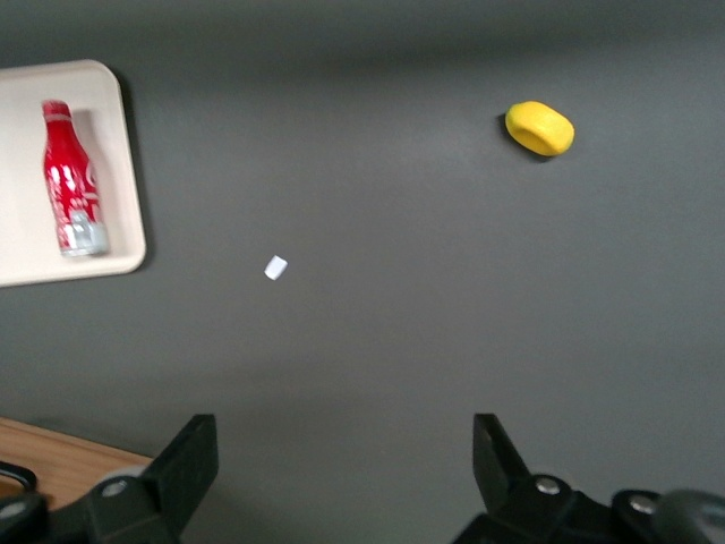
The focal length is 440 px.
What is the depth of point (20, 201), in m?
0.57
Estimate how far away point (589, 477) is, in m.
0.60
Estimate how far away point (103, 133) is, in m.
0.57
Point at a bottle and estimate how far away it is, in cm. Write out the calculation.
Location: (82, 235)
Endpoints: (54, 100), (85, 254)
Apparent size = √((85 − 54)² + (254 − 100)²) = 157 px
Real size ≈ 19.2 cm
Depth = focal length × real size ÷ apparent size = 440 × 19.2 ÷ 157 = 53.8 cm
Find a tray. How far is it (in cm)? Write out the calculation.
Location: (84, 84)
Endpoints: (52, 64), (74, 277)
Apparent size = √((74 − 52)² + (277 − 64)²) = 214 px
Real size ≈ 27.7 cm
Depth = focal length × real size ÷ apparent size = 440 × 27.7 ÷ 214 = 57.0 cm
